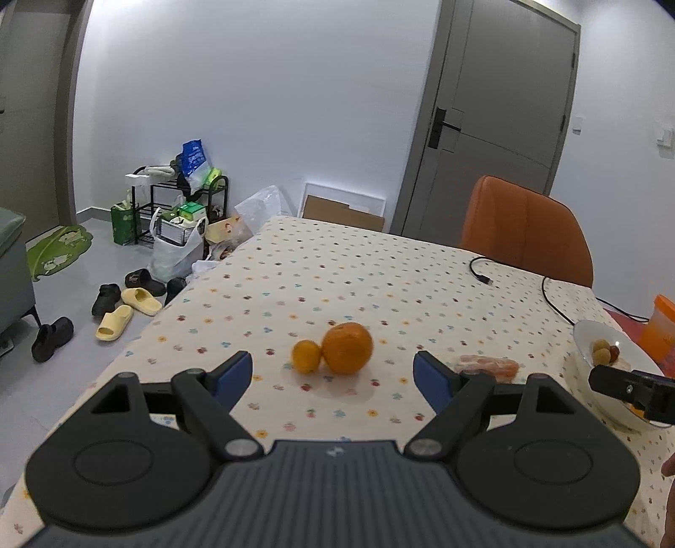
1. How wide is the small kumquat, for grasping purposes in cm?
About 2.4 cm
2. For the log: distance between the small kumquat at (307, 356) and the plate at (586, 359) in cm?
About 28.9 cm
